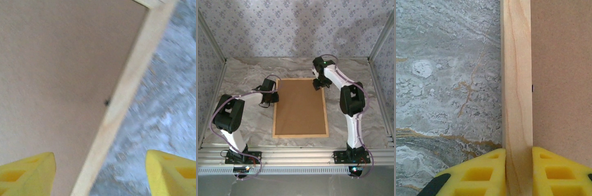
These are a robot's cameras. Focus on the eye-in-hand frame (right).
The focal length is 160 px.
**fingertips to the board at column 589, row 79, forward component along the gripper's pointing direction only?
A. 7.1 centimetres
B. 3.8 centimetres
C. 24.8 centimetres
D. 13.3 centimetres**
B

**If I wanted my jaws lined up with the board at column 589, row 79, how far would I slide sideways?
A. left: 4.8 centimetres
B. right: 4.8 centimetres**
B

